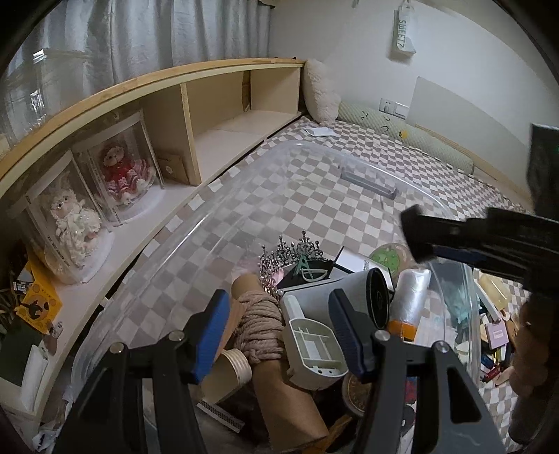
The camera sees the point at column 333, row 59 at a depth of 85 centimeters.
The vector from the point at column 333, row 59 to the point at column 342, row 310 has a length of 131 centimeters.
Relative to the camera, the point at column 429, row 313 sits at a depth of 33 centimeters.
In this image, the point at column 222, row 143 is behind the point at column 223, row 316 by roughly 53 centimeters.
Taking depth into account, the point at column 429, row 313 and the point at column 222, row 143 are 74 centimeters apart.
